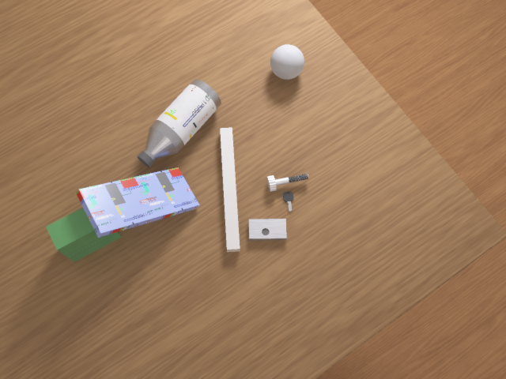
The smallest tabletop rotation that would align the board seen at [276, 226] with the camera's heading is 86 degrees.
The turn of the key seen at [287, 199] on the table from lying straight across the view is 84 degrees.
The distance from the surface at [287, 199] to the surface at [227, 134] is 16.7 cm.
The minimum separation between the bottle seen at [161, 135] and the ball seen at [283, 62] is 12.3 cm.
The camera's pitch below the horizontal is 71 degrees.
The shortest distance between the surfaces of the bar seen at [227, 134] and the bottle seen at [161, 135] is 2.9 cm.
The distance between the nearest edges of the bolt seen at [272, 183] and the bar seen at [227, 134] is 5.9 cm.
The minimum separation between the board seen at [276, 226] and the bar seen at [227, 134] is 1.7 cm.
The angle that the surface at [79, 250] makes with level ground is 90 degrees.
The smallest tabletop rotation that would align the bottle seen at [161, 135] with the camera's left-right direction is 52 degrees.
